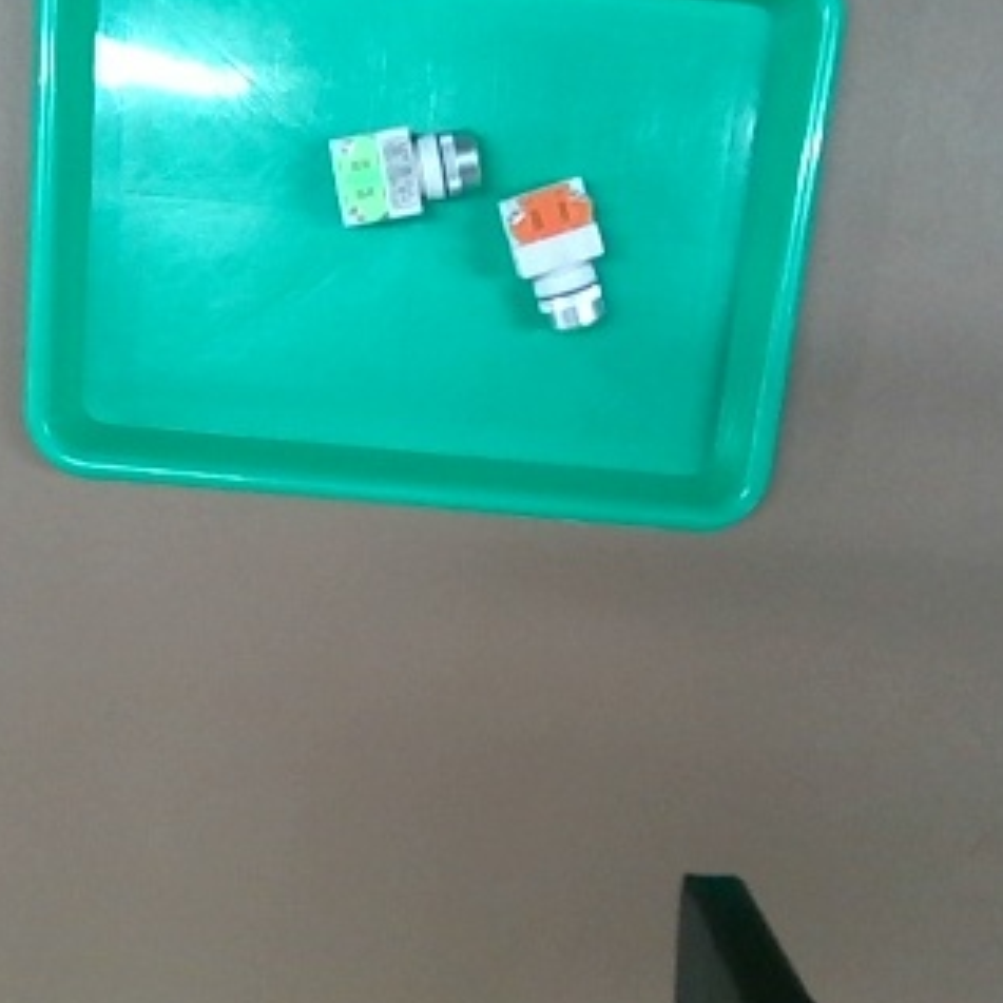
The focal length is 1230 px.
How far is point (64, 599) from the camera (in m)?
0.591
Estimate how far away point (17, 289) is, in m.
0.556
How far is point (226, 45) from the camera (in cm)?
53.2
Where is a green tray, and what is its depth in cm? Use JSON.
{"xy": [226, 327], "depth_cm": 56.2}
